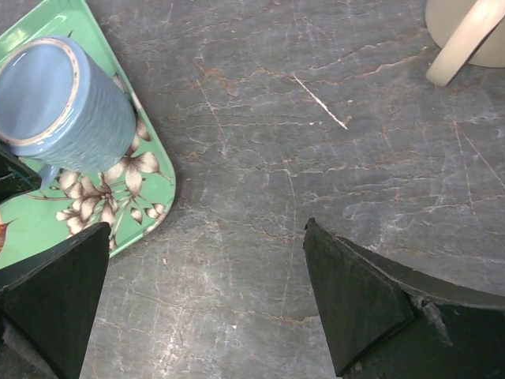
> Say how far the tool tip is from the mug at column 59, row 106. Use mm. Leave out the unit.
168
> How far do the arm's fingertips sit from the handle at column 461, row 43 in mm? Leave out the unit.
172
